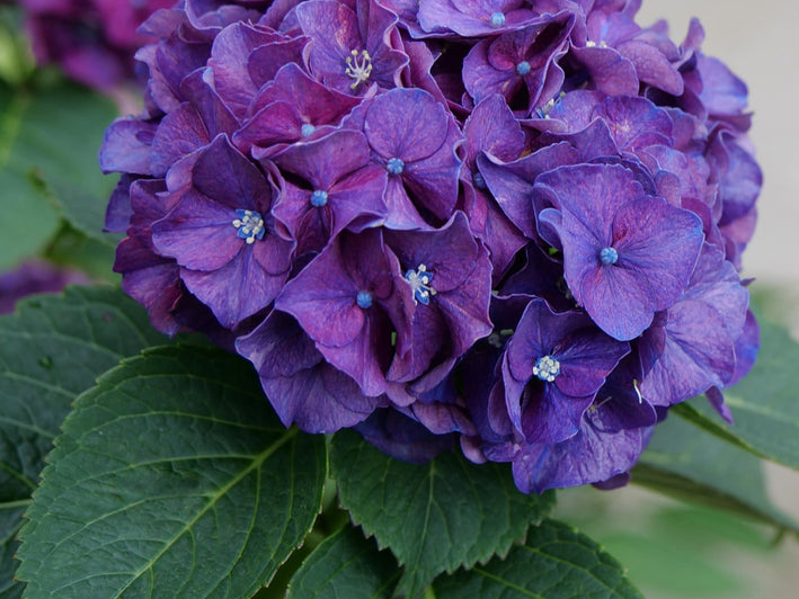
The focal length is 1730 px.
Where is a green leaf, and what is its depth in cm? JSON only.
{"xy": [433, 507], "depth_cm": 42.2}
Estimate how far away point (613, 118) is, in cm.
40.7
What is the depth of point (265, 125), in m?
0.39
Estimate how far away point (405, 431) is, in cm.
41.0
